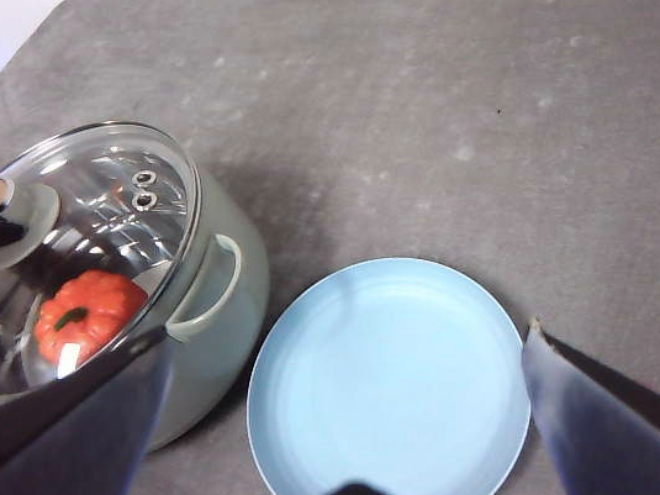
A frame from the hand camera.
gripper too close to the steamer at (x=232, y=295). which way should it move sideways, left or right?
right

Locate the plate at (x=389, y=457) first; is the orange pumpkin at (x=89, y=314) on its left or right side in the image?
left

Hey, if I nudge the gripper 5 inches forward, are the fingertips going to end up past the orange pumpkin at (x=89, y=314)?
No.

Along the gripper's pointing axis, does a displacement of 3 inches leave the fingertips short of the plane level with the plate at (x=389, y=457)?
Yes.

